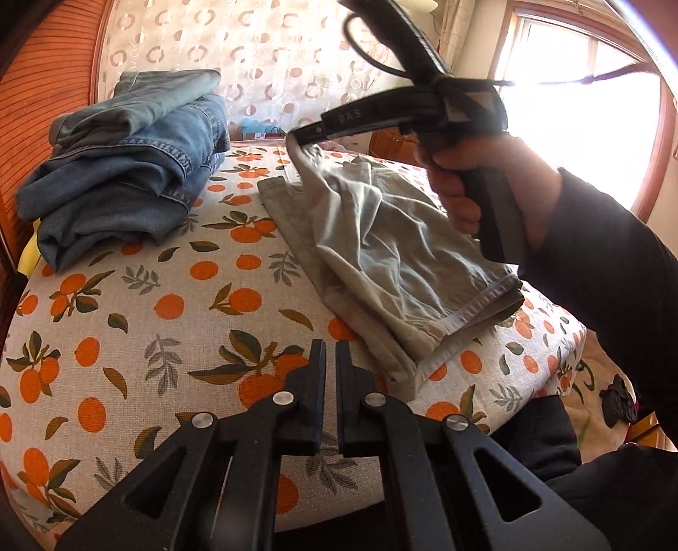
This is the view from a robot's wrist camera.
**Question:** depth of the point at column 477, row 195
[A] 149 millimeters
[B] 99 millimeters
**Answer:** A

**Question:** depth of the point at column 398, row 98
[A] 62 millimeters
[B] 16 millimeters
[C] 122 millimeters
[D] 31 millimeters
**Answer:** C

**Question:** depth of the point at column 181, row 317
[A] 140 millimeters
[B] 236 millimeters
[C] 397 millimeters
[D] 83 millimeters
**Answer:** A

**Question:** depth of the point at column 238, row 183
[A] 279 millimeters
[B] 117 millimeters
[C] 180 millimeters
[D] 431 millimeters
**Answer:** A

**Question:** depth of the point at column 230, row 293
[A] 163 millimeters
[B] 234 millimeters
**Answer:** A

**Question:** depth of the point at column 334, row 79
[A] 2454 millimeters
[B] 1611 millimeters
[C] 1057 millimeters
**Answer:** B

